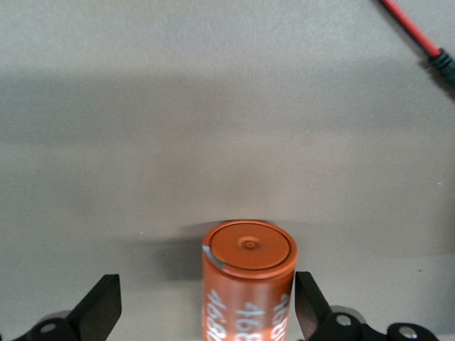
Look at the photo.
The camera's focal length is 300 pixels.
Operator question: is the orange cylinder at (248, 290) on the right of the gripper?
A. Yes
B. No
A.
How far away from the viewer does the orange cylinder at (248, 290) sit?
A. 54 mm
B. 130 mm
C. 83 mm
B.
